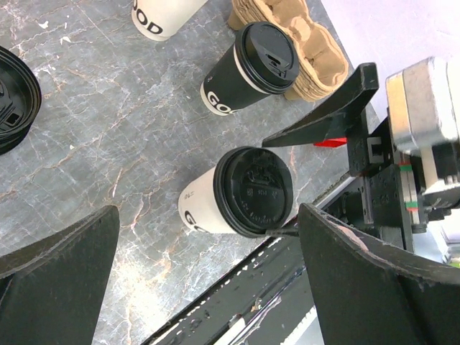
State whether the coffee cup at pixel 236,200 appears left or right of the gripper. right
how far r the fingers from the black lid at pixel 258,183 15.0 cm
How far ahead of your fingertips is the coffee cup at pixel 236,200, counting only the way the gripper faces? 7.6 cm
